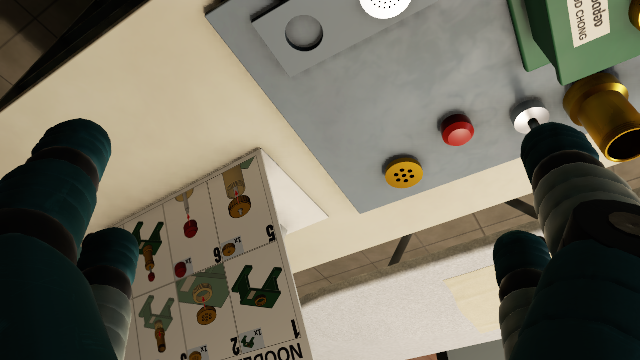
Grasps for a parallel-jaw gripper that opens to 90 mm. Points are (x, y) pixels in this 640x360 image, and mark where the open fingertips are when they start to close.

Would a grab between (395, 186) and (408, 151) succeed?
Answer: Yes

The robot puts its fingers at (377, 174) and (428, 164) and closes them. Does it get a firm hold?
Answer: Yes

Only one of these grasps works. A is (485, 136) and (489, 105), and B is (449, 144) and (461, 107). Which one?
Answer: B

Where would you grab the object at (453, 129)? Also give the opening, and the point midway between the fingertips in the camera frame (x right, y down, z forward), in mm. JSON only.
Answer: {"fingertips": [[432, 134], [478, 117]], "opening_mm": 63, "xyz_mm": [185, -73, 570]}

